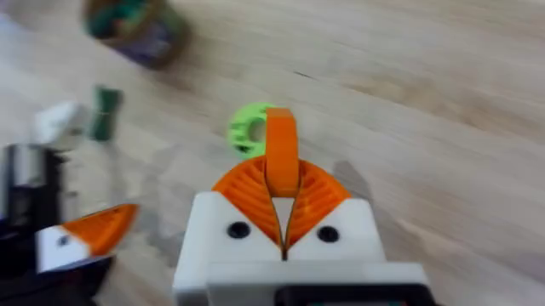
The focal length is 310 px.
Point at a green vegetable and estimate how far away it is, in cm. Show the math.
Location: (105, 112)
Opposite edges: (102, 141), (109, 89)
Apparent size = √((109 − 102)² + (141 − 89)²) = 52 px
Physical size ≈ 10.2 cm
Depth = focal length × physical size / apparent size = 310 × 10.2 / 52 = 60.8 cm
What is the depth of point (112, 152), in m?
0.551
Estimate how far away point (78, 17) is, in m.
0.691
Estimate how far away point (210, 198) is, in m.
0.159
